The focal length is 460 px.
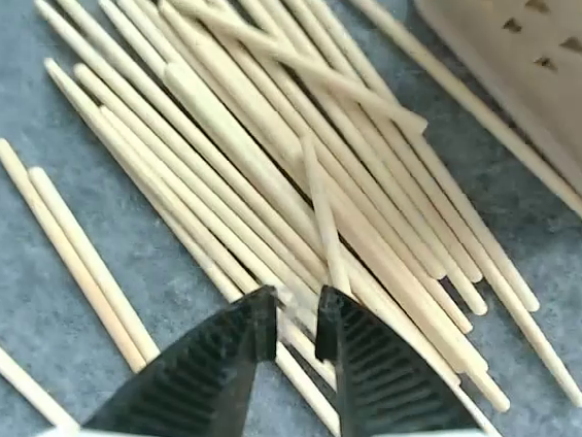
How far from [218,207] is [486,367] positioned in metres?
0.11

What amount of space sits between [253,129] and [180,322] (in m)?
0.08

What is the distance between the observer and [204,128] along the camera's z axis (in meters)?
0.17

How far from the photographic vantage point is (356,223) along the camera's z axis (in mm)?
170

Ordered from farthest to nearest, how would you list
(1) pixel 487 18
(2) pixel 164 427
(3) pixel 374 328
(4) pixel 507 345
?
(4) pixel 507 345 → (1) pixel 487 18 → (3) pixel 374 328 → (2) pixel 164 427

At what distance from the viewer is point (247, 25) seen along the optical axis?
0.582ft

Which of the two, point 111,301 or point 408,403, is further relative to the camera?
point 111,301

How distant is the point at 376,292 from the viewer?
6.70 inches

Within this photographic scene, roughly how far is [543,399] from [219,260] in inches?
5.19

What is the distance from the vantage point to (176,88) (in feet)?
0.57

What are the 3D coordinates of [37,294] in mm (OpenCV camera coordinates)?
(-93, 28, 175)

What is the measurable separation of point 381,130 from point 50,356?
14.8 cm

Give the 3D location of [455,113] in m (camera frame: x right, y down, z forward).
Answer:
(0.064, -0.040, 0.177)

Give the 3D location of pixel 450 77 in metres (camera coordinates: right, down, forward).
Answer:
(0.061, -0.053, 0.174)

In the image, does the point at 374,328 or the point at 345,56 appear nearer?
the point at 374,328

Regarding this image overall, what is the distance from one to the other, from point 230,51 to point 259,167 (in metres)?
0.05

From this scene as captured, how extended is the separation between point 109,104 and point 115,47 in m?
0.02

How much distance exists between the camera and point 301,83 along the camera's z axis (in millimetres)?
176

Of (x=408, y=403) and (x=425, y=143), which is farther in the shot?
(x=425, y=143)

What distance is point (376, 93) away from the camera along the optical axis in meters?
0.17

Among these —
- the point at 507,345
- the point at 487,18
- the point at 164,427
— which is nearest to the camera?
the point at 164,427

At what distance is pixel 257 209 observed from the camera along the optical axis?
6.75 inches

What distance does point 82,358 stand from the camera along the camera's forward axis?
0.573 feet
